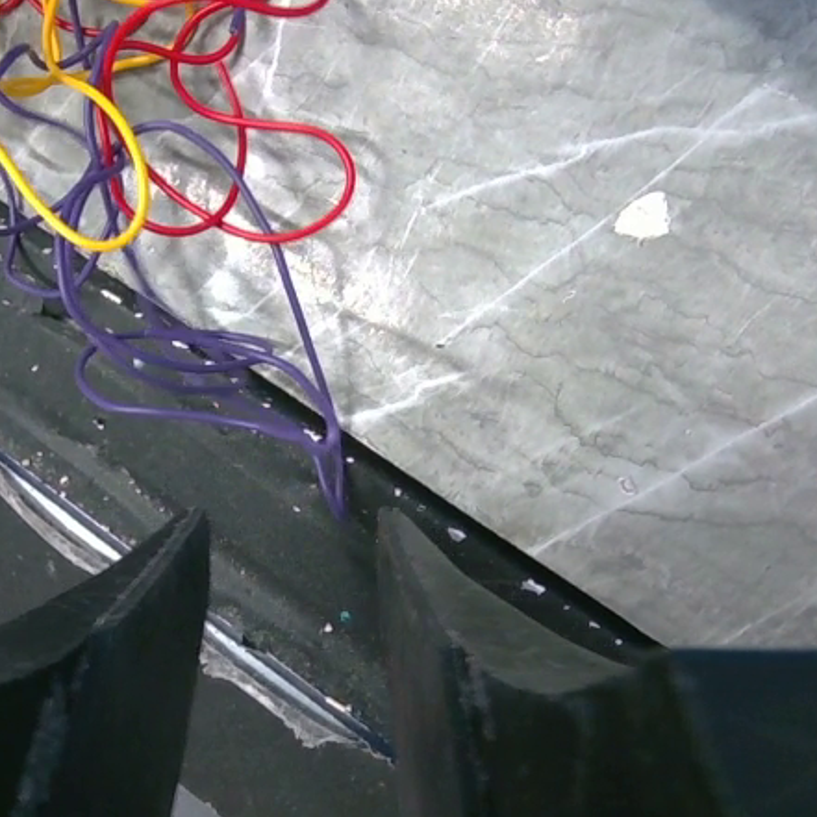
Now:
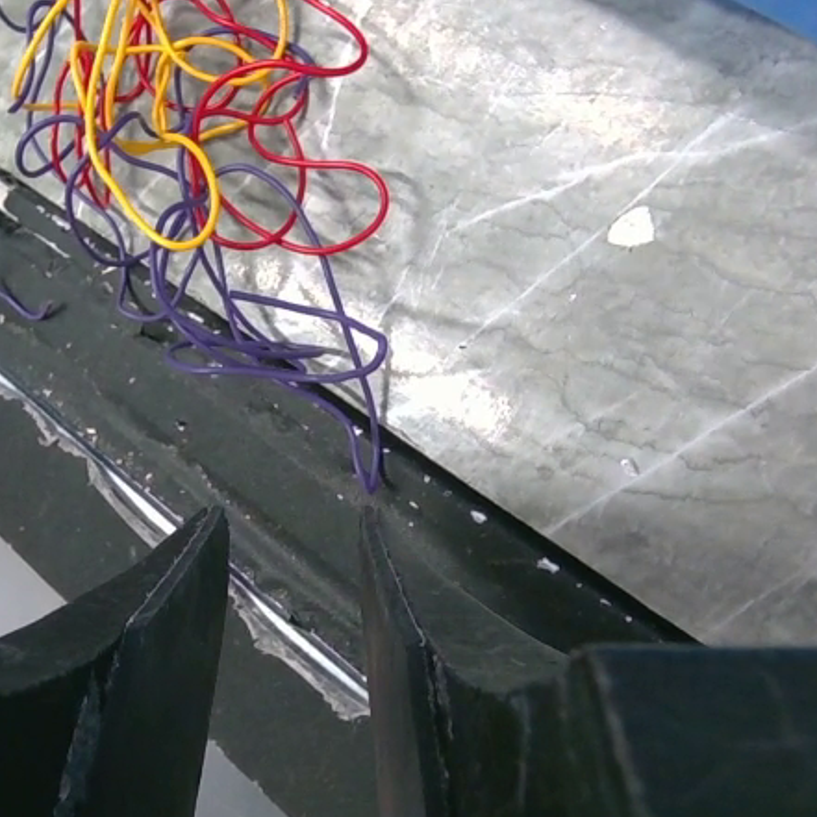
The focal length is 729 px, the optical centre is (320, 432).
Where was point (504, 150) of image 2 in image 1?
[495, 112]
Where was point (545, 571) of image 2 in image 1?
[530, 592]
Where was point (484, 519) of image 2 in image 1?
[463, 537]
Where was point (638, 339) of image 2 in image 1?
[644, 346]
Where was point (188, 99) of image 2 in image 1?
[86, 17]
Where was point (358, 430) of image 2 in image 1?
[316, 436]
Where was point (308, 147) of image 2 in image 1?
[245, 91]
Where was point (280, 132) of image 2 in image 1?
[209, 72]
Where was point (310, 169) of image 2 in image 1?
[251, 129]
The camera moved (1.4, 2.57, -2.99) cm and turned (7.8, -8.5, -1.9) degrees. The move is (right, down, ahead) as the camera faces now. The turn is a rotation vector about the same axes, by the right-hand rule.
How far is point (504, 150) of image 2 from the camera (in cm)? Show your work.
Same point in image 1: (495, 112)
Lens distortion: small
Without the rotation = (495, 112) rotated by (-7.8, 8.5, 1.9) degrees = (612, 220)
Disparity in x = 612 - 504 = 108 px
Pixels from centre = 612 - 320 = 292 px
Depth = (focal length * move right - pixels from centre * move ahead) / disparity = (729 * 1.4 - 292 * (-2.99)) / 108 = (1020.6 - (-873.08)) / 108 = 1893.68 / 108 = 17.5 cm
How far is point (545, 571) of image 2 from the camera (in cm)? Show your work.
Same point in image 1: (530, 592)
Lens distortion: small
Without the rotation = (530, 592) rotated by (-7.8, 8.5, 1.9) degrees = (658, 722)
Disparity in y = 722 - 571 = 151 px
Pixels from centre = 722 - 432 = 290 px
Depth = (focal length * move down - pixels from centre * move ahead) / disparity = (729 * 2.57 - 290 * (-2.99)) / 151 = (1873.53 - (-867.1)) / 151 = 2740.63 / 151 = 18.1 cm
